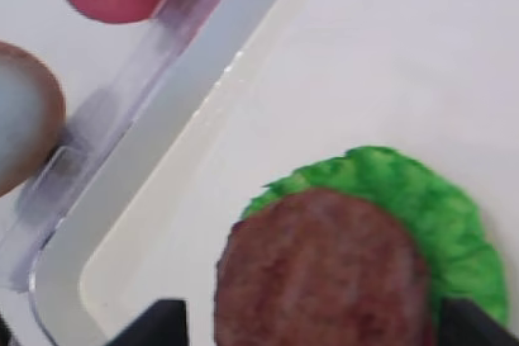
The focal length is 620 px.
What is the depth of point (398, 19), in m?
0.282
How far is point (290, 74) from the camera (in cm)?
30.4
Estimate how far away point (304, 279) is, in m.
0.238
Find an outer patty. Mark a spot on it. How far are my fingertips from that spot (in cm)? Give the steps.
Where the fingertips would meet: at (311, 338), depth: about 12.2 cm
Outer patty: at (300, 345), depth: about 23.2 cm
Forward = object depth - fingertip depth = 23.2 - 12.2 = 11.0 cm
Right of the fingertips: about -0.4 cm
Down from the fingertips: about 2.5 cm
Total distance = sqrt(forward^2 + right^2 + down^2) = sqrt(11.0^2 + (-0.4)^2 + 2.5^2) = 11.3 cm
